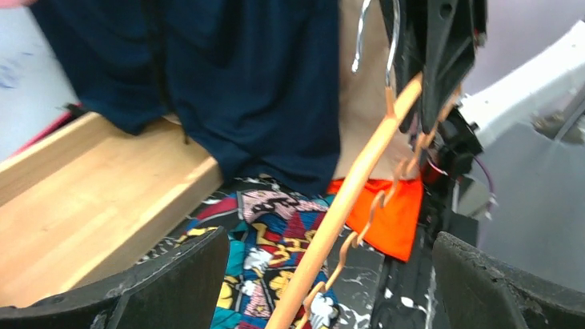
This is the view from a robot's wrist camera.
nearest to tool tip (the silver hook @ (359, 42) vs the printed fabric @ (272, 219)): The printed fabric
